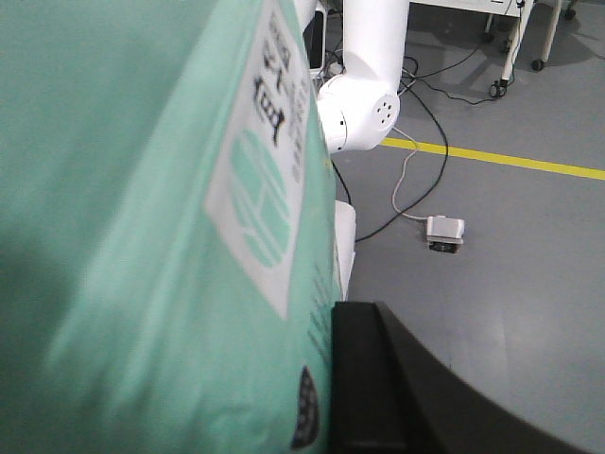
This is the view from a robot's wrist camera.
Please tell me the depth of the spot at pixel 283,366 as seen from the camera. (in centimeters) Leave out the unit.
7.9
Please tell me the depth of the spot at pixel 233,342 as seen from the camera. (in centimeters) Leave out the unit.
7.1
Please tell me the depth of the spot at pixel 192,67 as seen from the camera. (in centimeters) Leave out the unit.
8.2
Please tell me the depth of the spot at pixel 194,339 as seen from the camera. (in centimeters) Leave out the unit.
6.5
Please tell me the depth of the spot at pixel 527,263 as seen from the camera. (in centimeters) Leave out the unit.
154.5
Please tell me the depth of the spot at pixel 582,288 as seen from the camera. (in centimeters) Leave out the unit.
147.3
